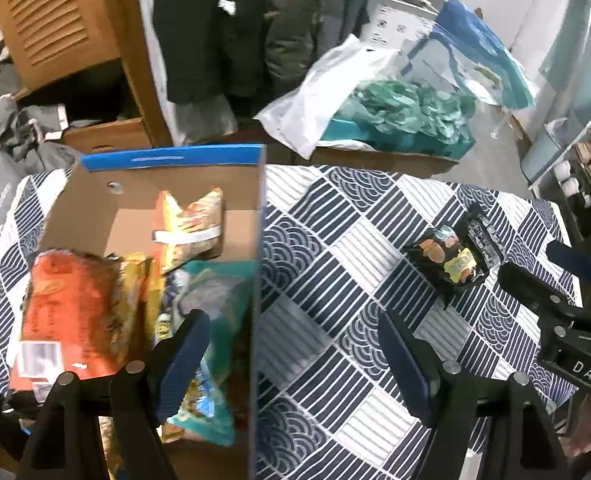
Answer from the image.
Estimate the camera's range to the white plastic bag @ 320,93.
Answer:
Around 408 millimetres
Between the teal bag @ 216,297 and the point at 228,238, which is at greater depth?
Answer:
The point at 228,238
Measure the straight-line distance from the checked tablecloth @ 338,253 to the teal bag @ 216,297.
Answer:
Around 153 millimetres
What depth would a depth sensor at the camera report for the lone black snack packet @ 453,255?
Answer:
Around 303 millimetres
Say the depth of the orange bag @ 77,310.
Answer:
Around 133 millimetres
